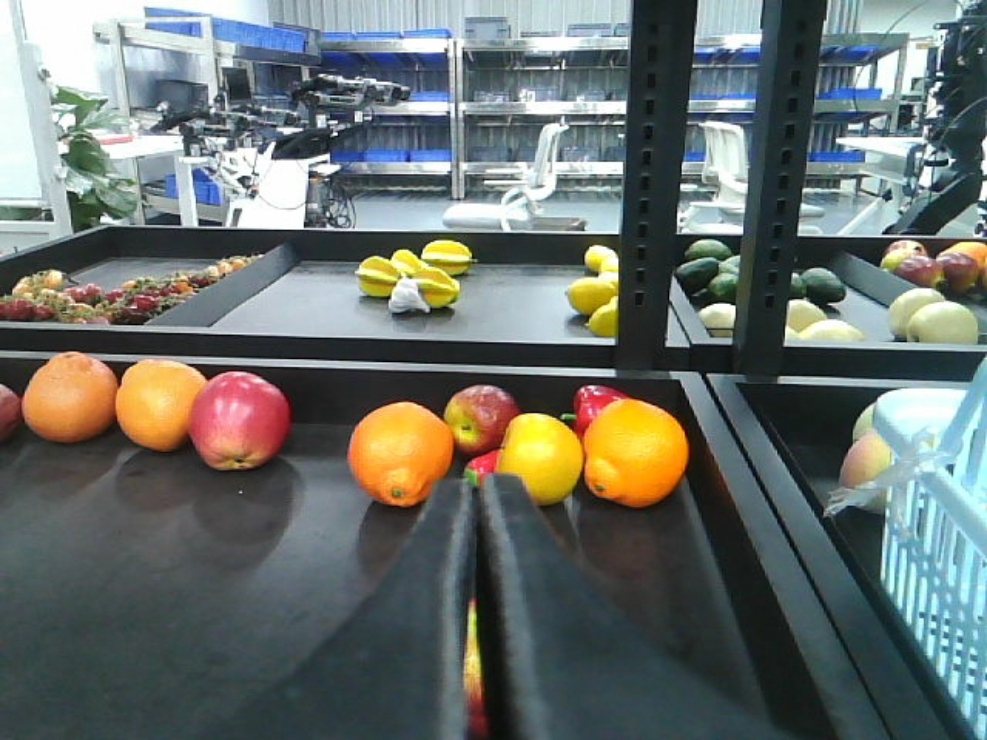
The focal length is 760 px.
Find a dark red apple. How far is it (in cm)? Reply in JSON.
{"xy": [961, 270], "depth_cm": 134.6}
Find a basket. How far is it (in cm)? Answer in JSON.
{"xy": [933, 551], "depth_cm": 46.5}
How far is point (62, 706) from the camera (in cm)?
47.1
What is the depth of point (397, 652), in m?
0.071
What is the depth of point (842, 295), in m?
1.287
